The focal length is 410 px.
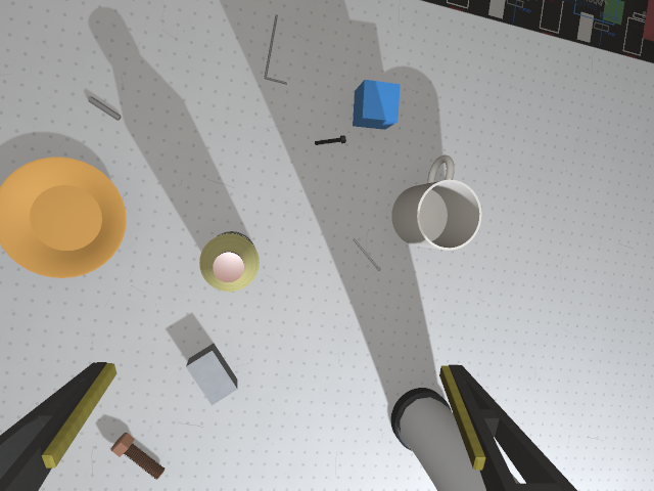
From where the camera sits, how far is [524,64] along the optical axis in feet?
2.034

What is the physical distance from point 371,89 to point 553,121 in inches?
12.28

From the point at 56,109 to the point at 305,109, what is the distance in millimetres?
303

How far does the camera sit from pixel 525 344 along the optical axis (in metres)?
0.649

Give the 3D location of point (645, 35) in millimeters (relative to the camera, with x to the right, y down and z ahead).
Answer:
(1221, -806, 1584)

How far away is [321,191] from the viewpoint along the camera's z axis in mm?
569

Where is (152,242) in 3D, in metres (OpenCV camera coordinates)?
(-0.223, -0.003, 0.528)

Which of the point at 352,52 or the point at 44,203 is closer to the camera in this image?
the point at 44,203

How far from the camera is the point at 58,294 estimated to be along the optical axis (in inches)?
20.07

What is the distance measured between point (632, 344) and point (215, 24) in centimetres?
80.8

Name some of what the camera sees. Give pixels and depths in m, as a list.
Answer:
- mug [438, 212]: 0.601 m
- bolt [326, 141]: 0.559 m
- block [212, 373]: 0.521 m
- plate [60, 217]: 0.501 m
- cube [376, 104]: 0.528 m
- bottle [229, 262]: 0.406 m

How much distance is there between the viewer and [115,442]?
526mm

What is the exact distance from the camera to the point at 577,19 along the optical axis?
1.537 m

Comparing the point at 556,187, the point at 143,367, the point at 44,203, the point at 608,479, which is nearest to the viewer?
the point at 44,203

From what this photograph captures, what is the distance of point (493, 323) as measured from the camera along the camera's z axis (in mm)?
635

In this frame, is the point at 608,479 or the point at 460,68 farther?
the point at 608,479

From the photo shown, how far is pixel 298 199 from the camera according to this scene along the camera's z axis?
1.847 ft

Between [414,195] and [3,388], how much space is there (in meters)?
0.561
